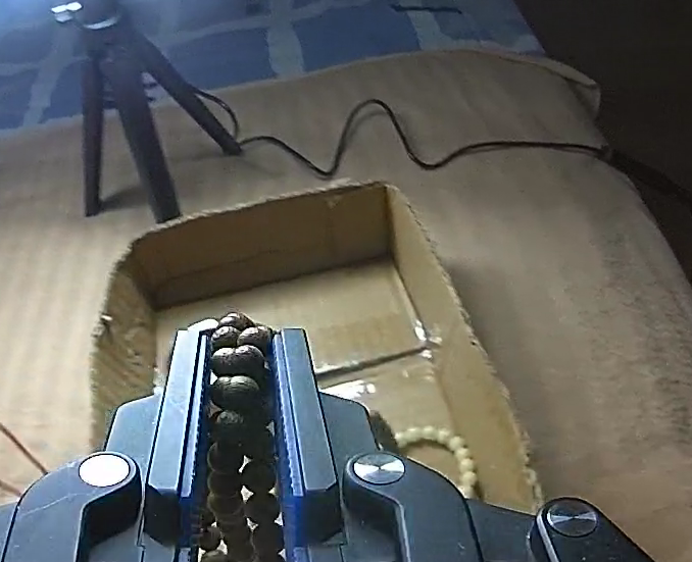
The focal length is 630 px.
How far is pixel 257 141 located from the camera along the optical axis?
504 mm

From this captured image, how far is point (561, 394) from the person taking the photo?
1.078 feet

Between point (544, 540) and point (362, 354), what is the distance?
280mm

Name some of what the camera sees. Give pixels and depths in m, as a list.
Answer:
- open cardboard box [415, 253]: 0.345 m

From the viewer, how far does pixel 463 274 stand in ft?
1.28

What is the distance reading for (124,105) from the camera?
36.5cm

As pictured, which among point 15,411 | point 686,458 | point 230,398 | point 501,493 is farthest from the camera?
point 15,411

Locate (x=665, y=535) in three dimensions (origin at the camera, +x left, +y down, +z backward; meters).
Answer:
(-0.163, 0.131, -0.268)

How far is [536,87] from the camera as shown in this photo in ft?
1.69

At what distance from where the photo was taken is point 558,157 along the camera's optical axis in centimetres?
45.3

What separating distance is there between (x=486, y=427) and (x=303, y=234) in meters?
0.16

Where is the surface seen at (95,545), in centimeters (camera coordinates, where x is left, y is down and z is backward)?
(3.0, 3.5, -7.1)

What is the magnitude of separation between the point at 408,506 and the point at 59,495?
0.150ft

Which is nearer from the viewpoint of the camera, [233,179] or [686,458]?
[686,458]

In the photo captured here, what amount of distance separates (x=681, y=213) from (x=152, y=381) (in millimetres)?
786

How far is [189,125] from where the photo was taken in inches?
20.86

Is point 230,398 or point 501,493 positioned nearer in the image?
point 230,398

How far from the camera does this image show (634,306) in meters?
0.36
